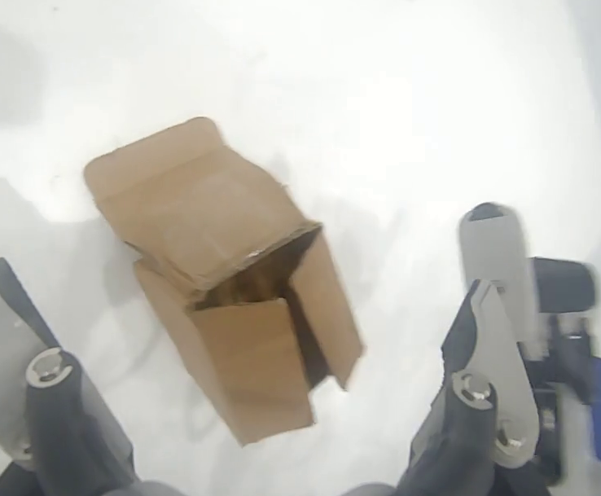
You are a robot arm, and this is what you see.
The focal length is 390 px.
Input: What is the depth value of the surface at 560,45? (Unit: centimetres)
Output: ~41.1 cm.
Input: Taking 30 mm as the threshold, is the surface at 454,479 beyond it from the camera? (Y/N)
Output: Y.
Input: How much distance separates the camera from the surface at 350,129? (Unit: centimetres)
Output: ~27.8 cm.
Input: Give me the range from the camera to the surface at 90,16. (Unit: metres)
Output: ~0.175 m.
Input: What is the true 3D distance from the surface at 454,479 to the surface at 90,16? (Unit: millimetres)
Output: ~222 mm.
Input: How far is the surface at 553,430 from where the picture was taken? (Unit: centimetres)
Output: ~14.1 cm.
